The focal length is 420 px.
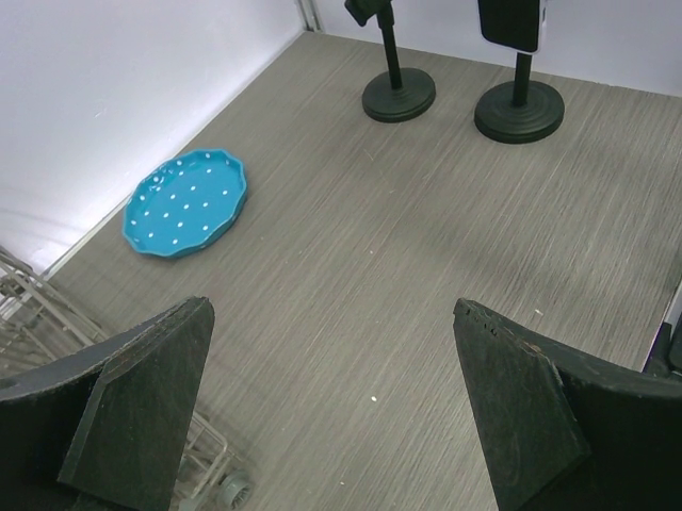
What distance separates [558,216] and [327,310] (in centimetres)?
28.2

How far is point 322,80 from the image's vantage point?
0.72 m

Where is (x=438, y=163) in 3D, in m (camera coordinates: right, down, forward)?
(0.128, -0.125, 0.554)

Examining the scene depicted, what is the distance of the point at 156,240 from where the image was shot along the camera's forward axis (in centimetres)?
59.3

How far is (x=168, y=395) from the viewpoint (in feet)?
0.36

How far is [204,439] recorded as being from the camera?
431 millimetres

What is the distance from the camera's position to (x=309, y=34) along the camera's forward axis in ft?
2.67

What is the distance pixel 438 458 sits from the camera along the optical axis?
0.37m

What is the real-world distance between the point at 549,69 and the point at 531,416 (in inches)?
25.47

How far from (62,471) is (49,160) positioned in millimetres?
667

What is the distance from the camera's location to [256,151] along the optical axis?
25.96 inches

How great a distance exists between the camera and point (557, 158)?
1.680 feet

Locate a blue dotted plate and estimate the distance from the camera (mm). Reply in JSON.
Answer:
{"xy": [187, 203], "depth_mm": 617}

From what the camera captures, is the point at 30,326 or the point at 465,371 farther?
the point at 30,326

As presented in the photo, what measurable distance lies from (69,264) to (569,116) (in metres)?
0.74

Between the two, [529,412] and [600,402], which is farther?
[529,412]

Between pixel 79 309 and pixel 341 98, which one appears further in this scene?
pixel 341 98

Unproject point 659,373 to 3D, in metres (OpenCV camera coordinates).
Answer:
(0.279, 0.102, 0.364)
